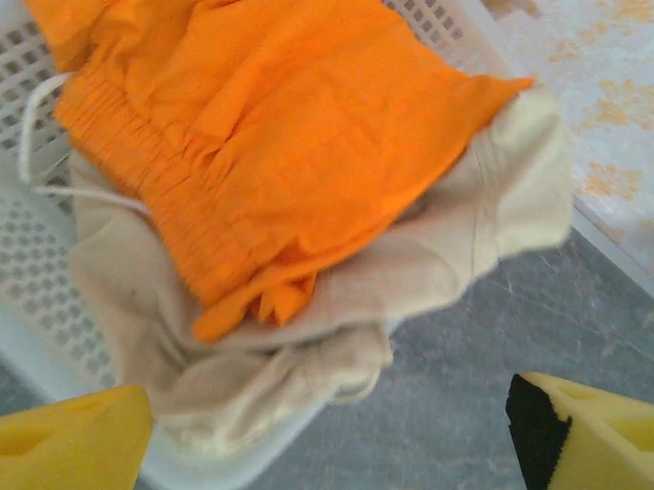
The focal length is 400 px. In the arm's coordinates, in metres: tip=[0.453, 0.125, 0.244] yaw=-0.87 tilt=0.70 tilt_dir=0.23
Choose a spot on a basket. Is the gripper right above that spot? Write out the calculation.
Basket: pixel (41, 307)
Spot straight below the gripper: (245, 349)
Offset right in the image: about -0.099 m
Offset up in the image: about 0.022 m
Image right, in the arm's axes = (cos(yaw), sin(yaw)) = (cos(-0.87), sin(-0.87)) = (0.645, -0.764)
Image up, in the arm's axes = (-sin(yaw), cos(yaw)) = (0.764, 0.645)
Move = offset right * image right + offset up * image up = -0.099 * (0.645, -0.764) + 0.022 * (0.764, 0.645) = (-0.047, 0.090) m
Target = tip + move = (0.453, 0.125) + (-0.047, 0.090) = (0.406, 0.215) m
Length of the move = sqrt((-0.047)^2 + 0.090^2) = 0.102 m
Lined up (within 0.02 m)? 0.102 >= 0.02, so no
